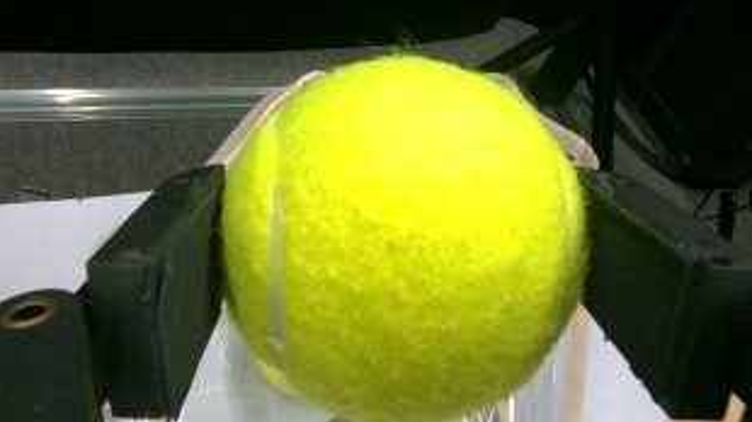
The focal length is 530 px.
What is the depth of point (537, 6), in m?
1.577
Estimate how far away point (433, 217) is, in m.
0.072
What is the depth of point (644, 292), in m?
0.076
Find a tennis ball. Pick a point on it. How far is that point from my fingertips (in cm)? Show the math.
Where the fingertips would meet: pixel (395, 200), depth ≈ 11.2 cm
Tennis ball: pixel (406, 221), depth ≈ 7.2 cm
Forward = object depth - fingertip depth = 7.2 - 11.2 = -4.0 cm
Right of the fingertips ≈ -0.2 cm
Down from the fingertips ≈ 0.1 cm
Total distance = √(forward² + right² + down²) = √((-4.0)² + (-0.2)² + 0.1²) = 4.0 cm
